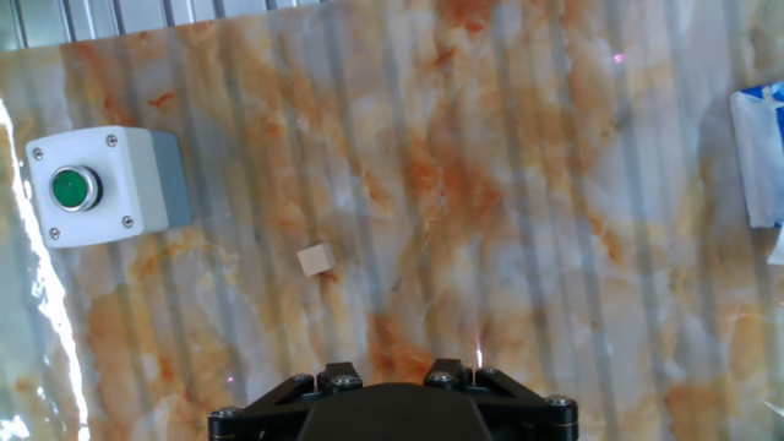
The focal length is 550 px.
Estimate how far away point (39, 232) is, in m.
0.446
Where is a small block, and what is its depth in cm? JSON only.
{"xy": [316, 257], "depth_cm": 41.0}
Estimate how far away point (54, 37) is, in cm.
42.9
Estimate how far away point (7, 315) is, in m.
0.457
